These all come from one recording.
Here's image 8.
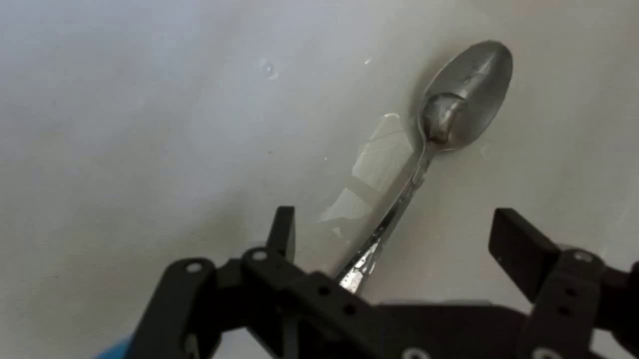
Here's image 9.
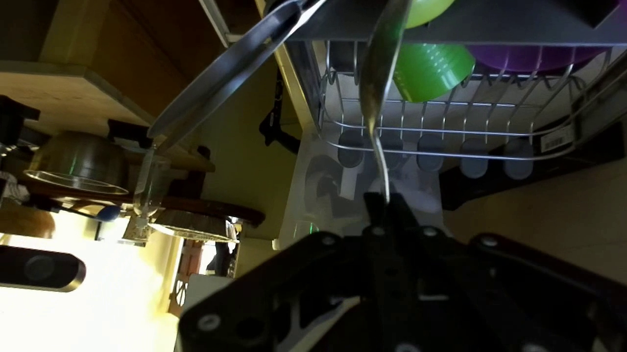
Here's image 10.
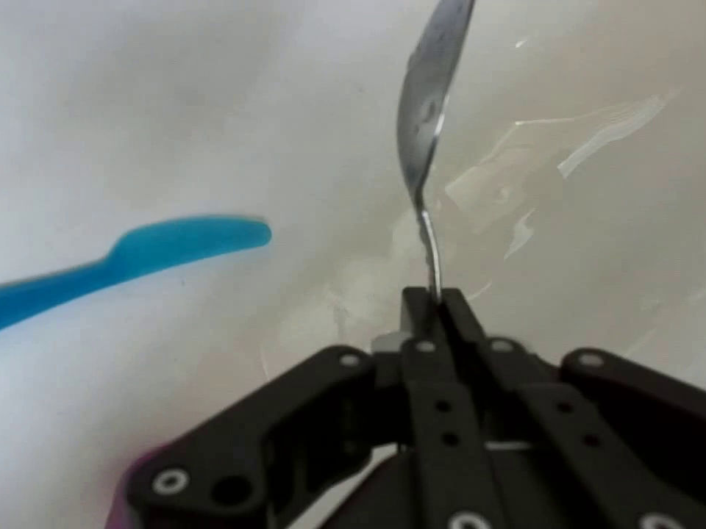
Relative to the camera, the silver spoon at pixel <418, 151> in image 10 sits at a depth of 16.4 centimeters.
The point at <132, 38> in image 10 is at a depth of 24.5 centimeters.
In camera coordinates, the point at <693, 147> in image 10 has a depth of 29.6 centimeters.
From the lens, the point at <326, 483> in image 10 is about 11.5 centimeters away.
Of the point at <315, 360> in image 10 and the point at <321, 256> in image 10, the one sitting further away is the point at <321, 256> in image 10.
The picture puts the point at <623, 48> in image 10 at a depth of 28.0 centimeters.
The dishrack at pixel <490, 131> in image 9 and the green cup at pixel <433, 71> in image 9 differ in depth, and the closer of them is the green cup.
